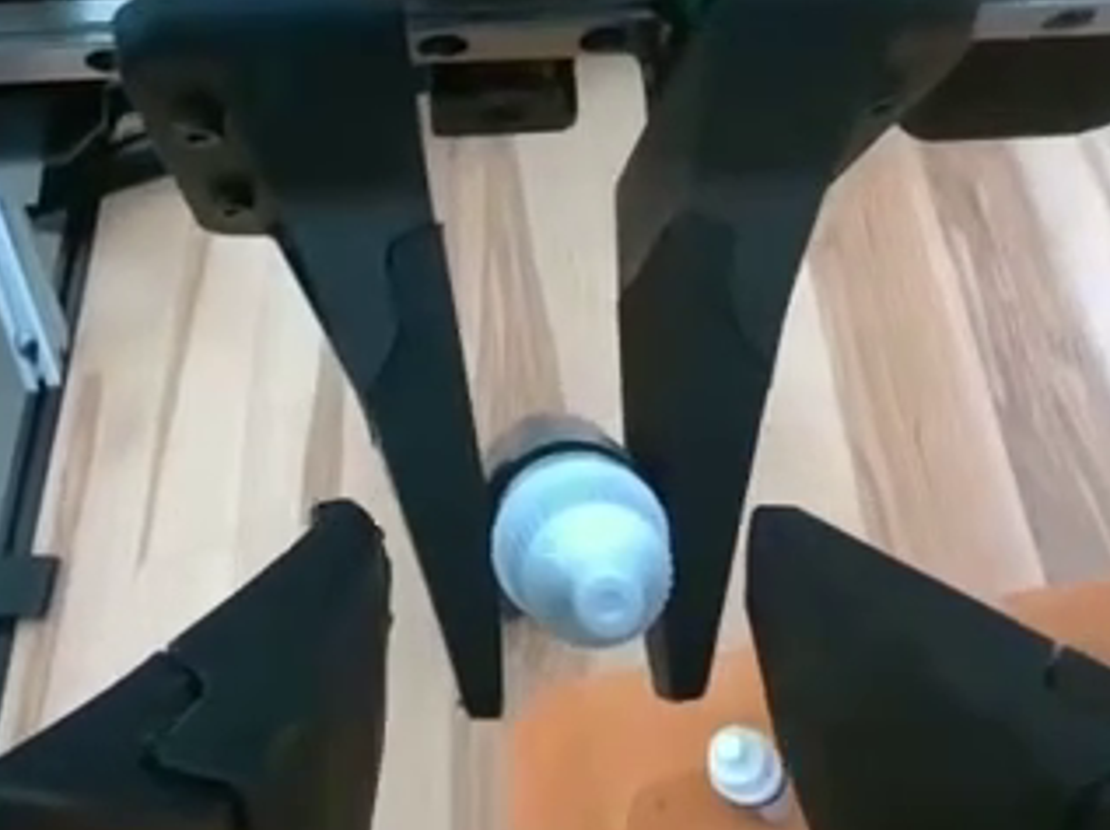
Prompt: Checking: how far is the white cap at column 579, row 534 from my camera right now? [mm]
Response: 107 millimeters

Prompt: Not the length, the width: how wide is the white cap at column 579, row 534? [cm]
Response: 1.7 centimeters

